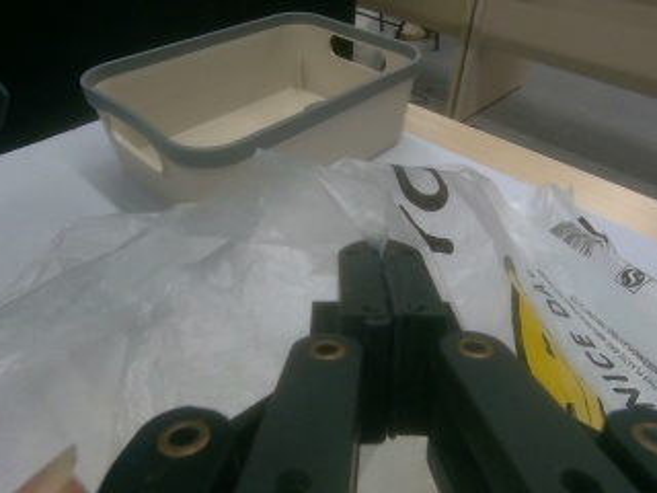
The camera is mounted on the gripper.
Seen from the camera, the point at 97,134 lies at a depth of 48cm.
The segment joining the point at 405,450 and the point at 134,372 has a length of 16cm.
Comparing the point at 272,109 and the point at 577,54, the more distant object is the point at 577,54.
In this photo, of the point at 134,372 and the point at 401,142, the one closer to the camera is the point at 134,372.
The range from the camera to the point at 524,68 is 223cm.
